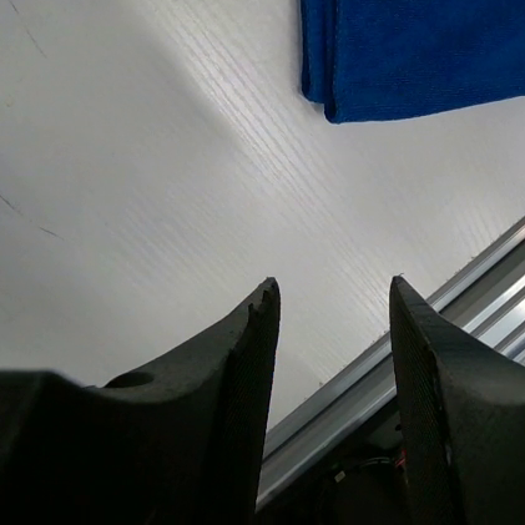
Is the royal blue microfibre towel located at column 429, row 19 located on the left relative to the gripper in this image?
no
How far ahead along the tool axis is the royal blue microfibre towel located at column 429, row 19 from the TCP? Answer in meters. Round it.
around 0.14 m
